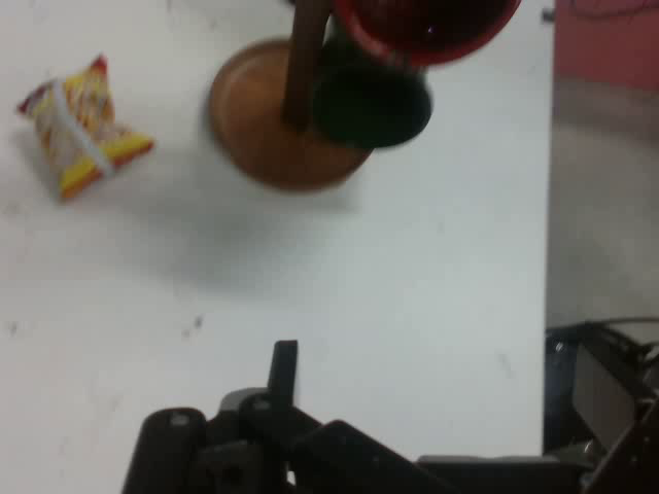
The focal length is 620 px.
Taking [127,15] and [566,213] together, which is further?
[566,213]

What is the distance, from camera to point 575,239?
120.4 centimetres

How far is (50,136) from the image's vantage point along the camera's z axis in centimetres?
46.7

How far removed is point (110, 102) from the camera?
48.4cm

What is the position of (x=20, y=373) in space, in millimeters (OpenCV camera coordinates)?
(-214, 88, 434)

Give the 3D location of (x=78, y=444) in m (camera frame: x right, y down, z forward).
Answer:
(-0.169, 0.133, 0.423)

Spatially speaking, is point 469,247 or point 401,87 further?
point 469,247

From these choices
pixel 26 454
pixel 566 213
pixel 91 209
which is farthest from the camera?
pixel 566 213

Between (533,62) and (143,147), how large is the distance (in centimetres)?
38.3

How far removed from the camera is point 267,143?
1.730 ft

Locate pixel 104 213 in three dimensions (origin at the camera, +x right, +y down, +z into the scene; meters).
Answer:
(-0.176, -0.026, 0.489)

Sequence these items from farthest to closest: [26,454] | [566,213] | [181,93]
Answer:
1. [566,213]
2. [181,93]
3. [26,454]

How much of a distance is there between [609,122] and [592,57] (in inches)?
5.57

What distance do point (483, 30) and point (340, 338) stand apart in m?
0.252

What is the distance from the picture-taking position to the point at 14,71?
52.4 centimetres

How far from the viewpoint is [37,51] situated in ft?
1.754

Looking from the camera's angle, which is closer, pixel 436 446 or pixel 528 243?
pixel 436 446

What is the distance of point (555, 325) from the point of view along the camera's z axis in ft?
3.729

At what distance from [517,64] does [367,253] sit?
259 millimetres

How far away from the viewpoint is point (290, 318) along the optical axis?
0.479 m

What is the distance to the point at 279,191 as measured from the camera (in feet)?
1.705

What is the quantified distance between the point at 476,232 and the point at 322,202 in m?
0.134

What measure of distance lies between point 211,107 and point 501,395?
13.04 inches
